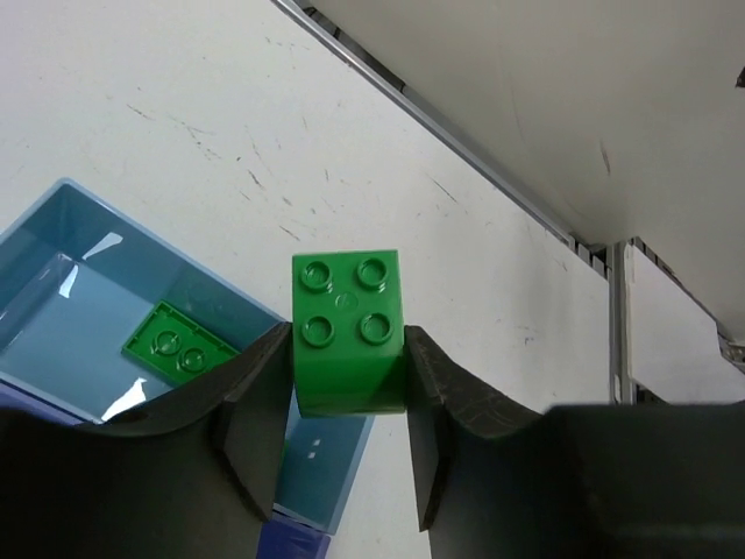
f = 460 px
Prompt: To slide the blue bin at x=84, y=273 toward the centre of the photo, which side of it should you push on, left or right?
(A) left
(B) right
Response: (A) left

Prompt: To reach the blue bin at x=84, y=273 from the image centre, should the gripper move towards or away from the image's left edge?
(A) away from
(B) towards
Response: (B) towards

